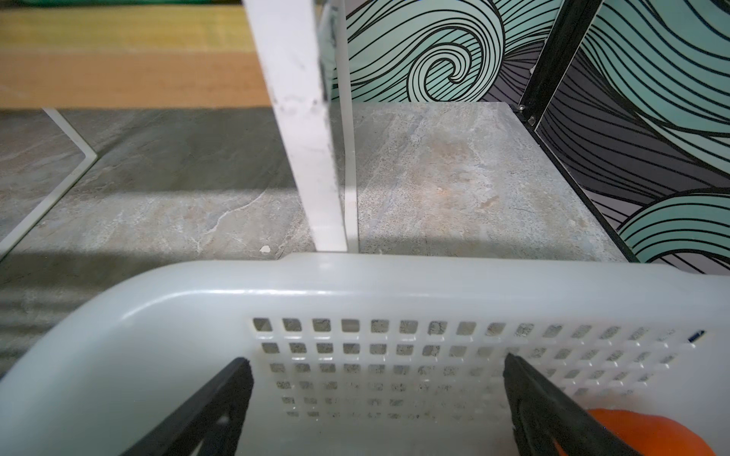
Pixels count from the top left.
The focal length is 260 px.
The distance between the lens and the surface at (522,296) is 83 mm.
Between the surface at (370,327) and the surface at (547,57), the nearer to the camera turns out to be the surface at (370,327).
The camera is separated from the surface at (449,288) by 82 mm.
